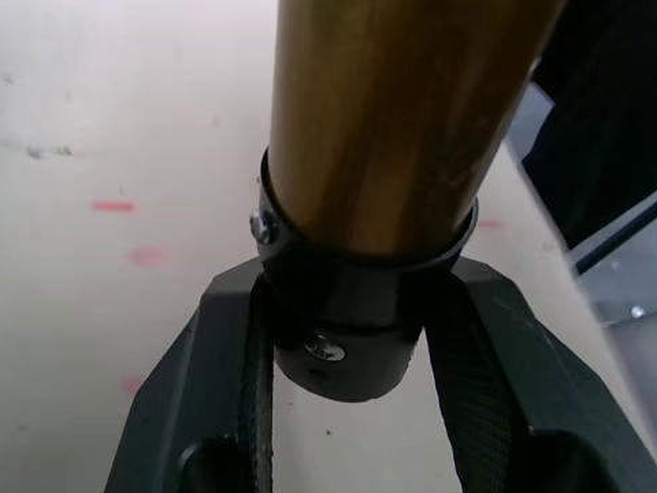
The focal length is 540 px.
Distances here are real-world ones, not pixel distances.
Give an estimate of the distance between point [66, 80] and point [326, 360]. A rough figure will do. 14 centimetres
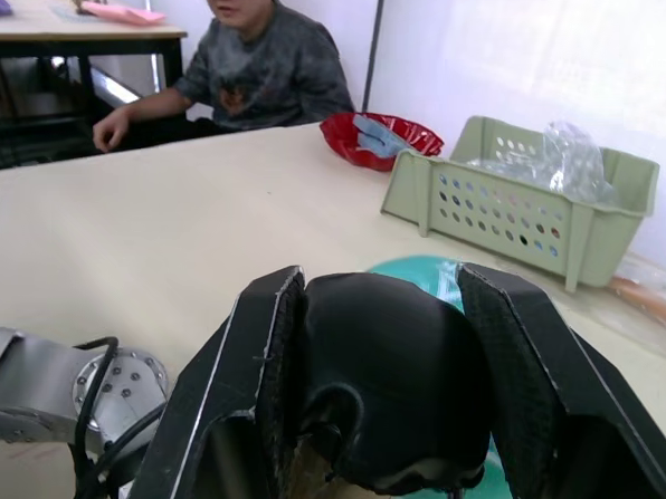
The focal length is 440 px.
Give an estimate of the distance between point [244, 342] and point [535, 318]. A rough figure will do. 4 centimetres
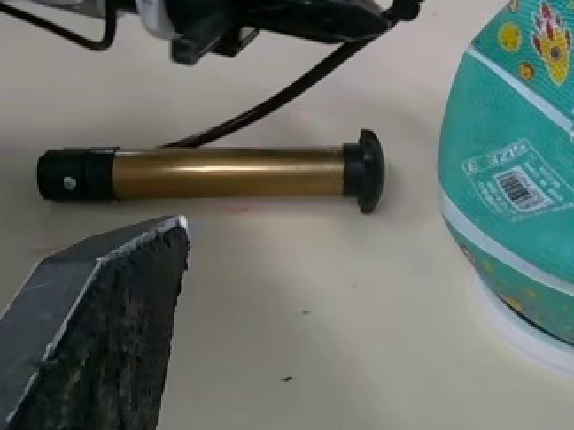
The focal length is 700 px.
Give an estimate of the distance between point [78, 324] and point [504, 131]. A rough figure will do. 25 centimetres
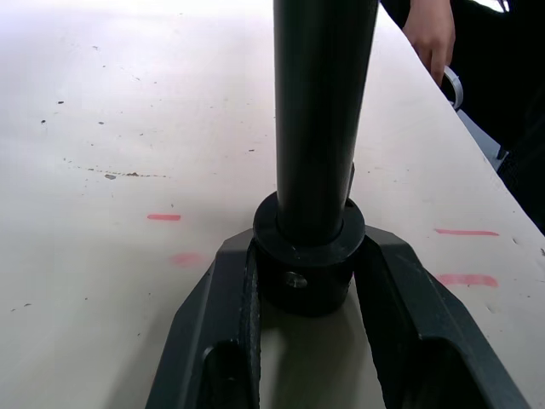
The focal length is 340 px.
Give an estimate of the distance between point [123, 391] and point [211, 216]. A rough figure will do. 6 centimetres
